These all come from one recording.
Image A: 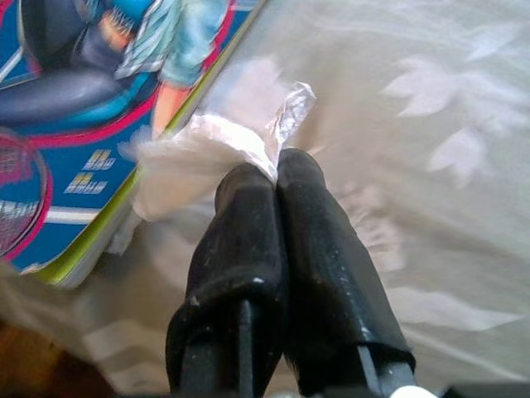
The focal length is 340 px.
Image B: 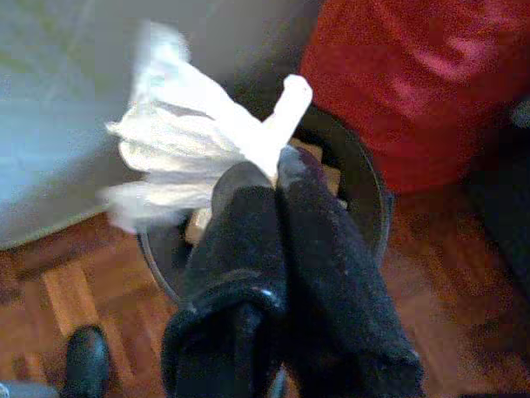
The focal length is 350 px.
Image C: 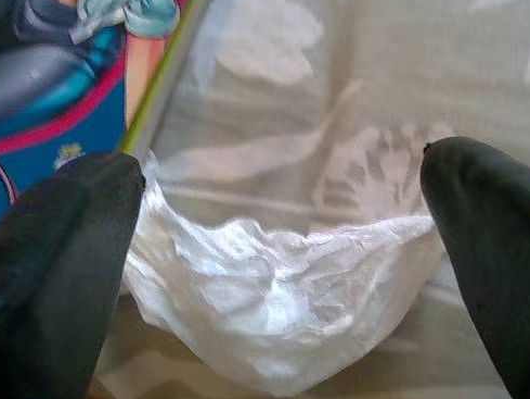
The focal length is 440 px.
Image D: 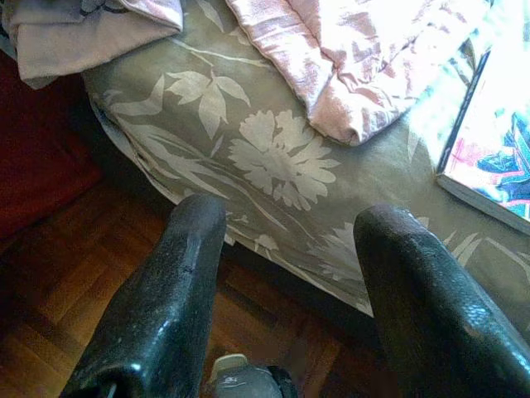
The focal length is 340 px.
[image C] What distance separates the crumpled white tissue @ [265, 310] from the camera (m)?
About 0.113m.
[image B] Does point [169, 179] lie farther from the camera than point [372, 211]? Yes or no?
No.
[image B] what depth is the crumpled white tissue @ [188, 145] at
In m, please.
0.107m from the camera.
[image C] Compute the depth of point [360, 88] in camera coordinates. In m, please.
Estimated at 0.128m.
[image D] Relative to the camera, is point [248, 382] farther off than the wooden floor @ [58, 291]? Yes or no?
No.
